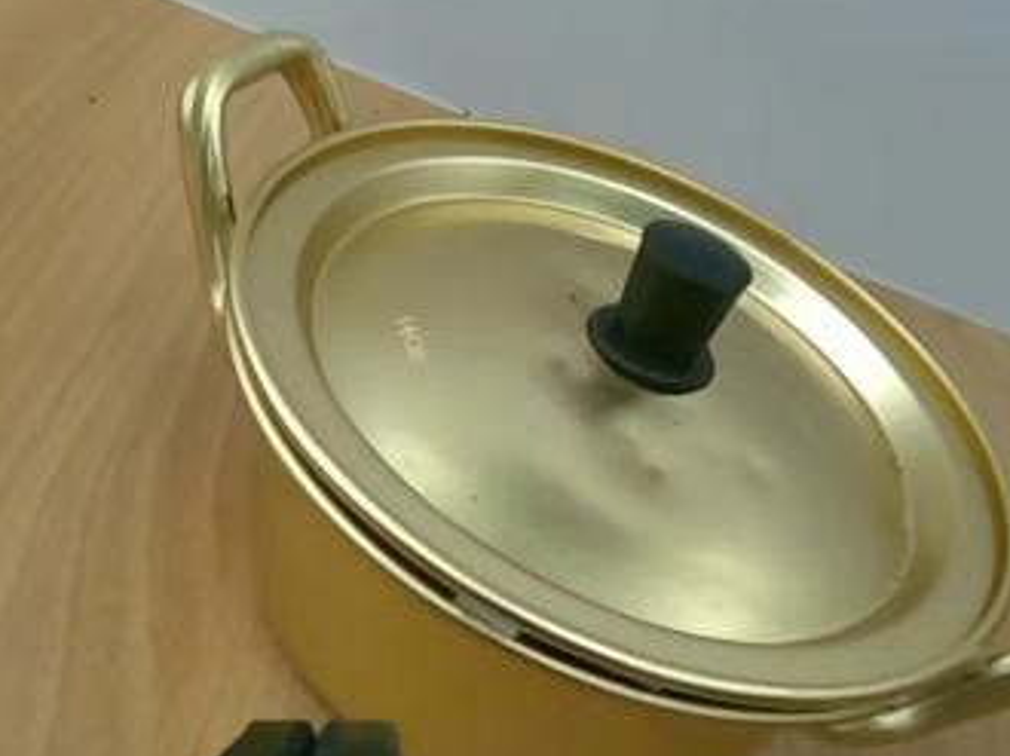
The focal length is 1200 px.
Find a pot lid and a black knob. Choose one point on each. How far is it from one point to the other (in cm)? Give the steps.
Pot lid: at (668, 460), depth ≈ 21.8 cm
Black knob: at (684, 283), depth ≈ 21.8 cm
Offset in the image plane ≈ 3.3 cm
Depth offset = 21.8 - 21.8 = 0.0 cm
Distance = √(offset in the image plane² + depth offset²) = √(3.3² + 0.0²) = 3.3 cm
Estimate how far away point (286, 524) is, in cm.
22.1
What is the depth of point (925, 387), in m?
0.268
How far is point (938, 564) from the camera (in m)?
0.228
